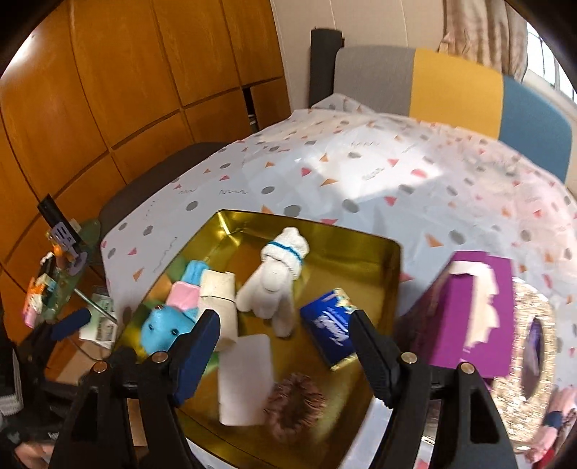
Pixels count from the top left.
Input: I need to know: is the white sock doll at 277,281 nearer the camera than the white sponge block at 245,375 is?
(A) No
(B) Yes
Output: (A)
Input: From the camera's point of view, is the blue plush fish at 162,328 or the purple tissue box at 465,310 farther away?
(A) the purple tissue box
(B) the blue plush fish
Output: (B)
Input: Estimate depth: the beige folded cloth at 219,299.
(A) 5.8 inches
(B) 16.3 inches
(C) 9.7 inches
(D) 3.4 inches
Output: (C)
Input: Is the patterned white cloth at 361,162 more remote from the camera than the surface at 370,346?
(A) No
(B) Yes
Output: (B)
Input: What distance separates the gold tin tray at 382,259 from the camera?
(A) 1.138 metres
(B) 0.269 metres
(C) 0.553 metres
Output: (B)
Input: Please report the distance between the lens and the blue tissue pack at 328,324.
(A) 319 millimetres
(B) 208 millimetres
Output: (B)
